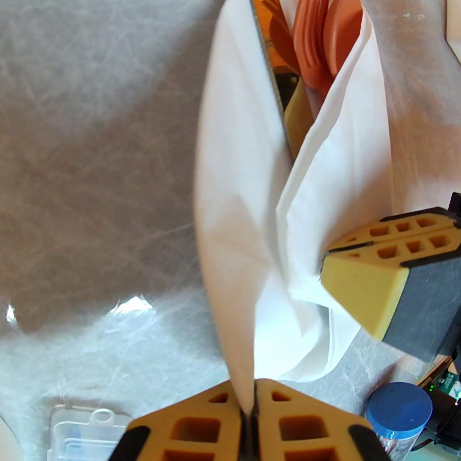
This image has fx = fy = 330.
what correction lines the end effector up with the paper napkin @ (x=240, y=181)? horizontal and vertical
[a] 0.3 in right and 1.6 in up [b] 0.3 in right and 1.6 in down
a
left or right for the orange fork @ (x=312, y=36)
[a] right [b] left
a
In the direction the gripper is pointing, how far off is the paper napkin @ (x=240, y=181)?
[a] 2.0 in [b] 1.2 in
a
